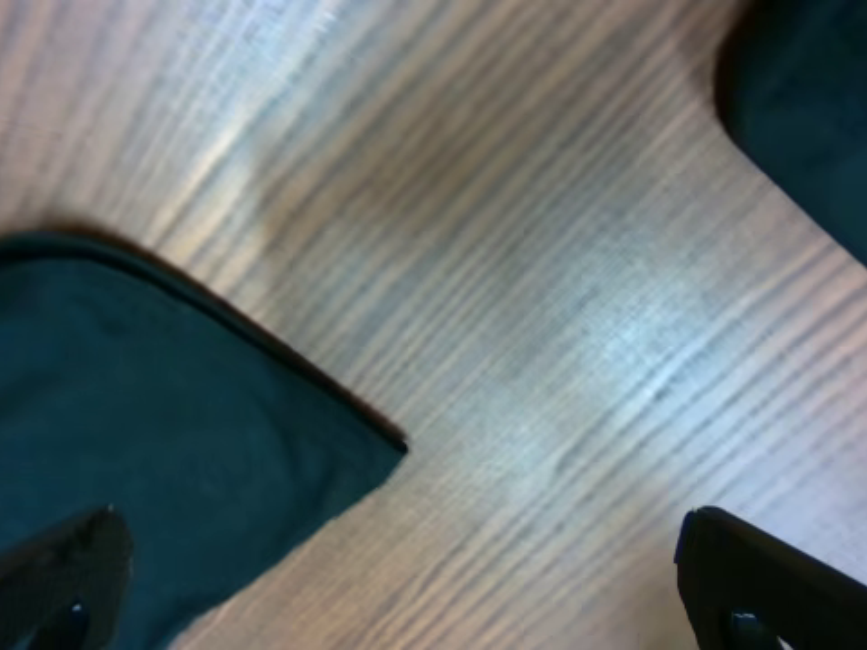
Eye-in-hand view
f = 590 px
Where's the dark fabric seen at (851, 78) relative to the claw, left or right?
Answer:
Right
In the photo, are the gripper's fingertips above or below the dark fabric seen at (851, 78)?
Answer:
Below
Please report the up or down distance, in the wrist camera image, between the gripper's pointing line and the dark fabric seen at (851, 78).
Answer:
Up: 66 mm
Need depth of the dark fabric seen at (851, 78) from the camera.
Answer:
About 159 mm
